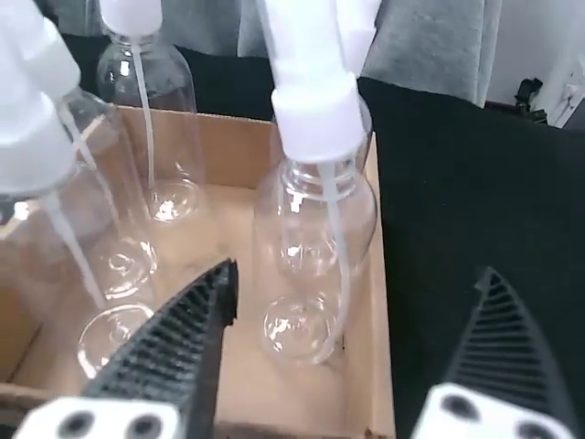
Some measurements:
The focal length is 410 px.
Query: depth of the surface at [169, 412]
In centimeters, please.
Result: Approx. 7.8 centimeters
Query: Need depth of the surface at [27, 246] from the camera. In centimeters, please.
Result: Approx. 12.6 centimeters
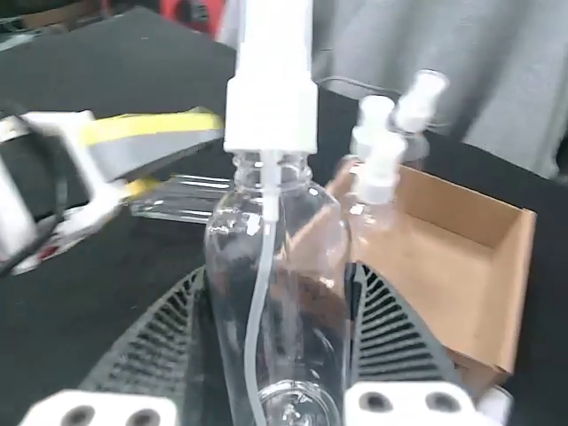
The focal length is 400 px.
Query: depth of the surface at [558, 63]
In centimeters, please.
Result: Approx. 49.3 centimeters
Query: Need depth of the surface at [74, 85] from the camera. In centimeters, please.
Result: Approx. 48.9 centimeters
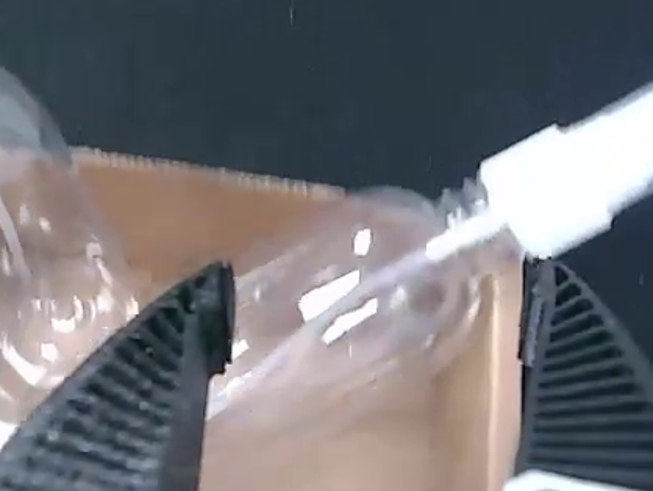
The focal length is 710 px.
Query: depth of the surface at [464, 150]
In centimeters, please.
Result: Approx. 23.3 centimeters
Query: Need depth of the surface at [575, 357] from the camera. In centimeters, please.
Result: Approx. 10.3 centimeters
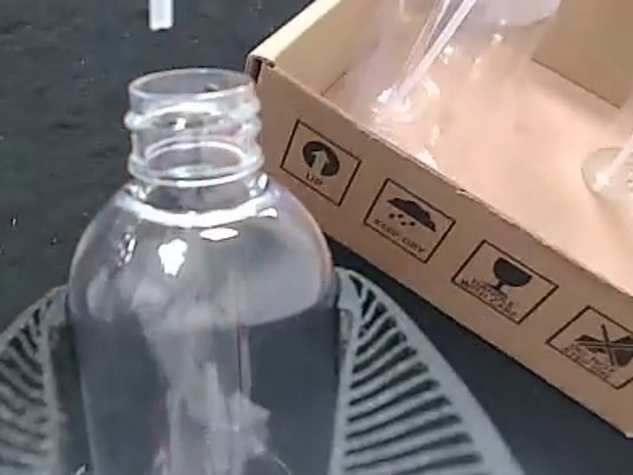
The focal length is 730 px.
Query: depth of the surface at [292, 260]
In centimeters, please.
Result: Approx. 10.9 centimeters
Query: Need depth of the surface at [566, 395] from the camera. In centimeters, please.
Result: Approx. 23.7 centimeters
